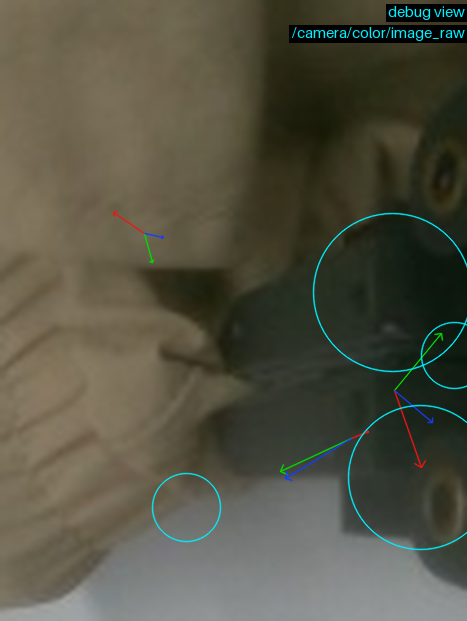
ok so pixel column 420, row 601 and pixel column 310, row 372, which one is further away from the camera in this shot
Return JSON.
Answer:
{"value": "pixel column 420, row 601"}
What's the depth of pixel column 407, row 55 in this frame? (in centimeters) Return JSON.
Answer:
{"value_cm": 10.1}
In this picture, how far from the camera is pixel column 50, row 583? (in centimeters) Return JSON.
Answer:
{"value_cm": 11.5}
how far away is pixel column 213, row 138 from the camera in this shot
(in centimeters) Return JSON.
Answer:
{"value_cm": 9.6}
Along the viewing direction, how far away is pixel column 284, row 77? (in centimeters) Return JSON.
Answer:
{"value_cm": 10.1}
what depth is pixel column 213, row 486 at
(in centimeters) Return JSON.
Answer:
{"value_cm": 11.4}
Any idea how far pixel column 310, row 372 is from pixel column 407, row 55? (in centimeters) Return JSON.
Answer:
{"value_cm": 3.4}
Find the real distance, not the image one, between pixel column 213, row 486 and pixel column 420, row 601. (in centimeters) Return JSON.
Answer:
{"value_cm": 3.5}
